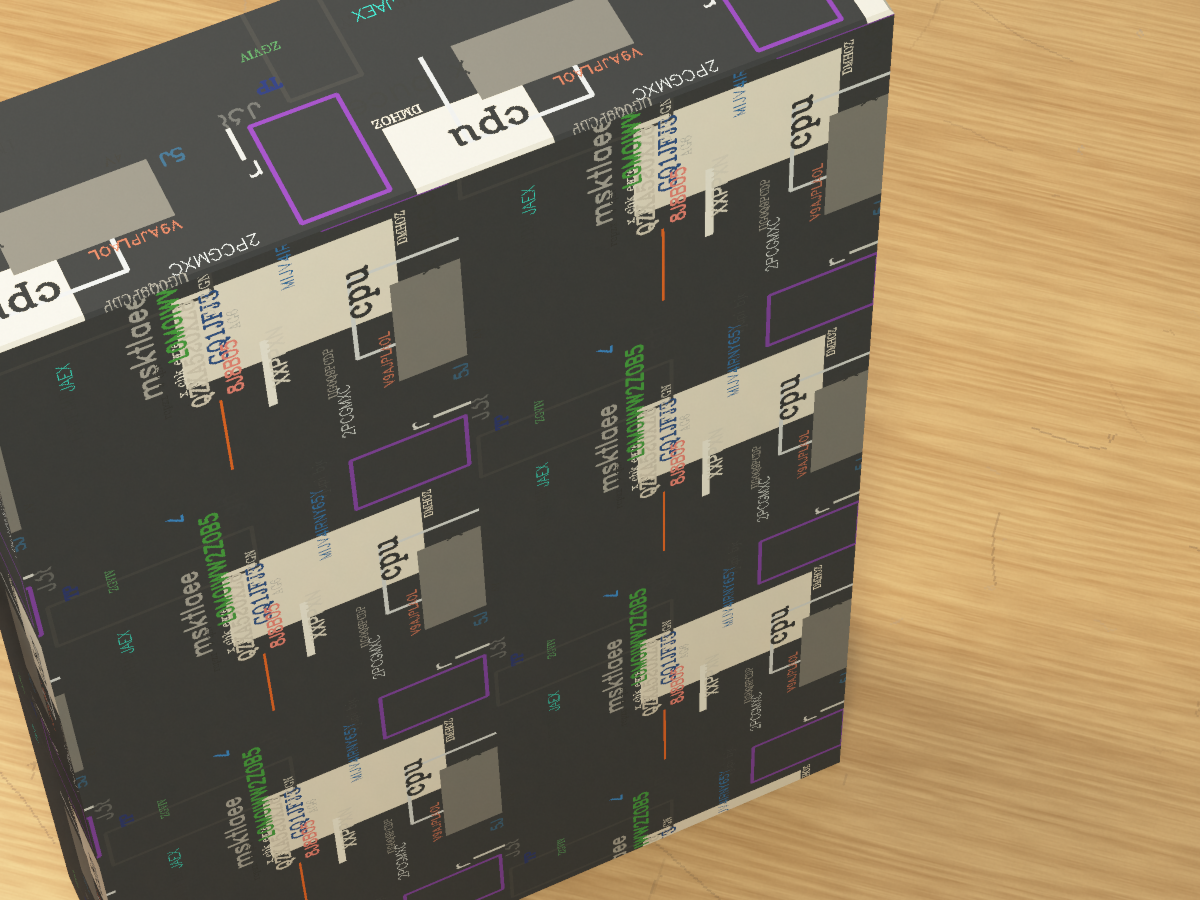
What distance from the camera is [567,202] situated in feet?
2.458

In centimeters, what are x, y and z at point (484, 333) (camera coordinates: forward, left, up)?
(77.1, 2.3, 2.3)

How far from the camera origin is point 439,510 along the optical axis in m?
0.815

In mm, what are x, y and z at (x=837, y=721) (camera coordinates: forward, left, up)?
(976, -60, -69)

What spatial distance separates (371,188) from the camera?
72.6cm

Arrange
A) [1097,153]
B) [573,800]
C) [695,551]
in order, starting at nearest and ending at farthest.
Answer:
[695,551], [573,800], [1097,153]

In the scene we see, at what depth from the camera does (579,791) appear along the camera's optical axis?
943 mm

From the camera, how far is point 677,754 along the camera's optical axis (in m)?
0.951

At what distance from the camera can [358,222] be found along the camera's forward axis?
28.51 inches

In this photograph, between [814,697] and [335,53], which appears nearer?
[335,53]

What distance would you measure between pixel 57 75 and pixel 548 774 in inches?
12.30

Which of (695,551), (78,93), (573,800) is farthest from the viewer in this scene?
(573,800)

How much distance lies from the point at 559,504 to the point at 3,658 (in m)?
0.240

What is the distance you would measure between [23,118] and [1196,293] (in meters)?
0.441

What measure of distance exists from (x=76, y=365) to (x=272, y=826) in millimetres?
199

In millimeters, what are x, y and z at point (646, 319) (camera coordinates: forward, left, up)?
(794, -10, 27)

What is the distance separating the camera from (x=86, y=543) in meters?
0.766

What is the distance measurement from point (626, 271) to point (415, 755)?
165mm

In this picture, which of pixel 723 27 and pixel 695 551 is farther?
pixel 695 551

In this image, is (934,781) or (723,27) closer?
(723,27)

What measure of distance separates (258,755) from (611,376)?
0.128 meters

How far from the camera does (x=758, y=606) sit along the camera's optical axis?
0.910 meters

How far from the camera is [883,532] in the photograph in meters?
1.035
